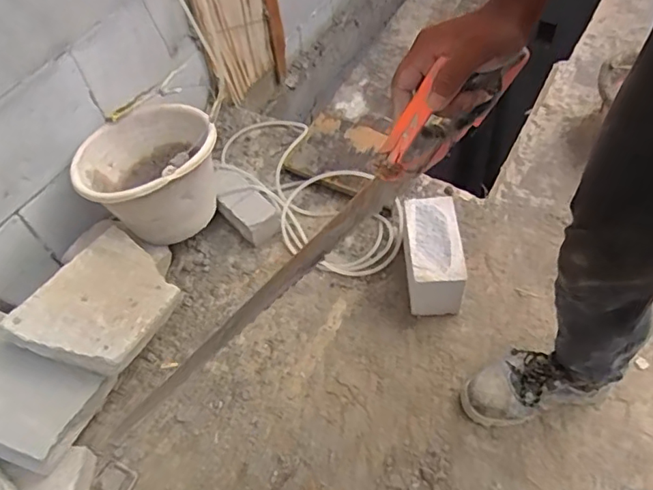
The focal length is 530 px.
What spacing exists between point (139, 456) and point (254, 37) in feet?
3.76

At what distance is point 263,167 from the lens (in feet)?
4.68

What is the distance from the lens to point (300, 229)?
1.29 m

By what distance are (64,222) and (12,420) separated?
485 millimetres

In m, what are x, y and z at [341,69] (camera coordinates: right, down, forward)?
(0.063, -0.738, 2.241)

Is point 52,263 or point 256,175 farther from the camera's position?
point 256,175

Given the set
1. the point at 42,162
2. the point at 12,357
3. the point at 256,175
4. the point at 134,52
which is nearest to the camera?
the point at 12,357

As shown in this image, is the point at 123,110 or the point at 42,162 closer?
the point at 42,162

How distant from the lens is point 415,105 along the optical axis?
0.46m

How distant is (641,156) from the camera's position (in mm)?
486

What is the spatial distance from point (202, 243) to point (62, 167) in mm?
343

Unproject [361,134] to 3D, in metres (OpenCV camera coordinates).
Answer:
(0.093, -0.289, 1.392)

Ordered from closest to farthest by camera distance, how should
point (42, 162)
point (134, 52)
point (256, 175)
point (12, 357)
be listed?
point (12, 357)
point (42, 162)
point (134, 52)
point (256, 175)

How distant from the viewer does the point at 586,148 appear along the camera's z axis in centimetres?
135.4

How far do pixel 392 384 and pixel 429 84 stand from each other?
28.72 inches

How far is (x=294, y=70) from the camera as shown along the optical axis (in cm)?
186.7

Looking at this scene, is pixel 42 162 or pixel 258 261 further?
pixel 258 261

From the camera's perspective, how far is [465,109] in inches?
18.84

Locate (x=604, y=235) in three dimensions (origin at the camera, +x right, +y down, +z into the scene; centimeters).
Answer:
(28.9, -1.0, 55.2)

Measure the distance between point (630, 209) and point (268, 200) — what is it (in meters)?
0.90

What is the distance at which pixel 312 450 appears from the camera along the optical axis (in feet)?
3.21

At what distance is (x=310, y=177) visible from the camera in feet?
4.28

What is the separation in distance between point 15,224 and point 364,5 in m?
1.69
